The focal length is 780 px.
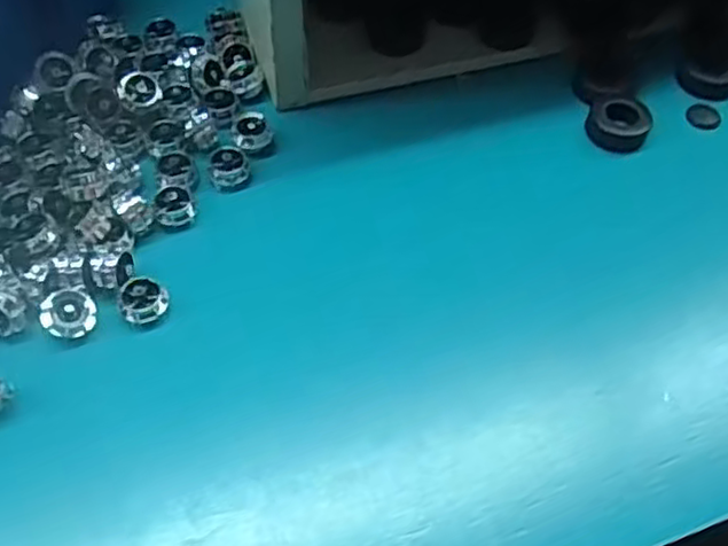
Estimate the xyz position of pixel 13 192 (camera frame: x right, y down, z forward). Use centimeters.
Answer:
(-19.9, -4.6, 43.3)

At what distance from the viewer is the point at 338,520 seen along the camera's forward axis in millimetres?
344

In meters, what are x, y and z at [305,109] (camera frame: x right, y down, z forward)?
(-0.038, -0.107, 0.507)

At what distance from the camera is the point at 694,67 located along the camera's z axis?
546 millimetres

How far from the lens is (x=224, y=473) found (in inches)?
13.99

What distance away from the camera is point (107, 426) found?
0.37m

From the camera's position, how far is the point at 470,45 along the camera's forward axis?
540mm

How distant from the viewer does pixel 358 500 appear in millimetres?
350

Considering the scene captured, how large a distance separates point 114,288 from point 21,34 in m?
0.18

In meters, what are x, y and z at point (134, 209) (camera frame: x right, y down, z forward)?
(-0.127, -0.035, 0.424)

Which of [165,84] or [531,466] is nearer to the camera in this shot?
[531,466]

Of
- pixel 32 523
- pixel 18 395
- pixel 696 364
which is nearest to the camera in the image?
pixel 32 523

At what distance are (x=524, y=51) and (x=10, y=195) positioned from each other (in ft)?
1.15

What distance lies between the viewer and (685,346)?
420 mm

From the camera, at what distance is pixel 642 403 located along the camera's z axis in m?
0.39

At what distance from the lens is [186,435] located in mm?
367

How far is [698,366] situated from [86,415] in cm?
31.0

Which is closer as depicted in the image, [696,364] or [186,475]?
[186,475]

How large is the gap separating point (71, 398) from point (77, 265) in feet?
0.23

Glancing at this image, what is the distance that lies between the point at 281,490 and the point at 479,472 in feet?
0.30

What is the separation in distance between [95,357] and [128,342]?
1.8 cm

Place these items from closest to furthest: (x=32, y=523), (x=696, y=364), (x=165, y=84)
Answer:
(x=32, y=523) < (x=696, y=364) < (x=165, y=84)

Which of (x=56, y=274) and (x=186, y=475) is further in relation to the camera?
(x=56, y=274)
